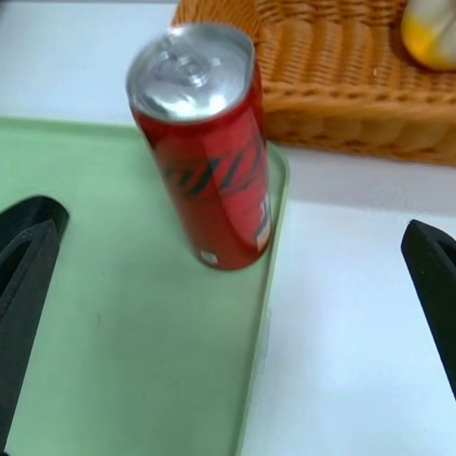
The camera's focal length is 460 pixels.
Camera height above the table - 11.2 in
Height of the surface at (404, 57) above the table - 0.6 in
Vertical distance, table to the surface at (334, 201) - 0.0 in
